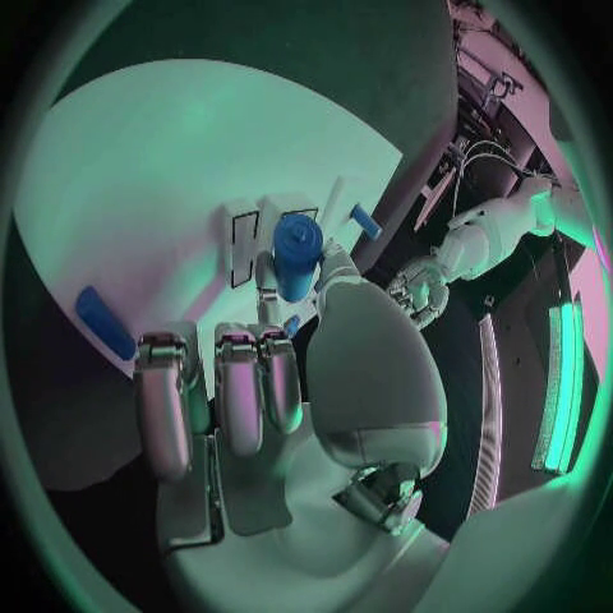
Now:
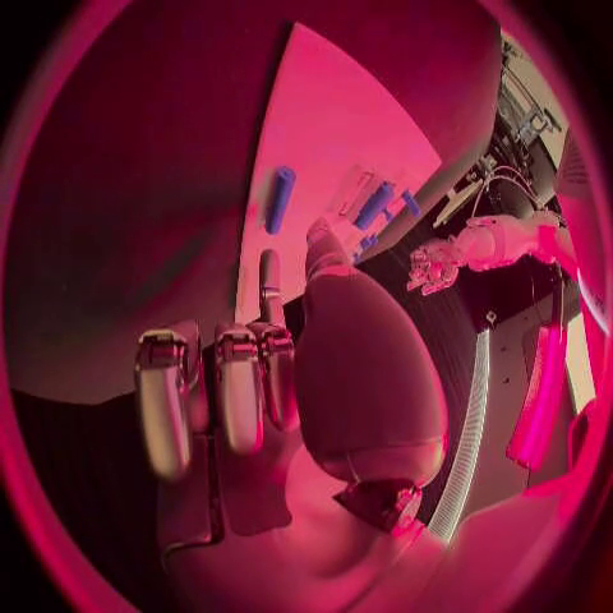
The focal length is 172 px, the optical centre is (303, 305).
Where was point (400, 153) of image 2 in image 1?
[318, 156]
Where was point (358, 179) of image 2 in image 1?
[230, 231]
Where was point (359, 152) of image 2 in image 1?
[217, 187]
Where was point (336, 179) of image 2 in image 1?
[200, 245]
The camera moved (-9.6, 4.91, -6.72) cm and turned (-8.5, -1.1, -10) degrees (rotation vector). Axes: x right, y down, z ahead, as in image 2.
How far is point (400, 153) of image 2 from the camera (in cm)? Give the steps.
In image 1: (318, 156)
Lens distortion: too large to triangulate
Estimated depth ≈ 17.4 cm
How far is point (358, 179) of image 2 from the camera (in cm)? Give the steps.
In image 1: (230, 231)
Lens distortion: too large to triangulate
Estimated depth ≈ 16.2 cm
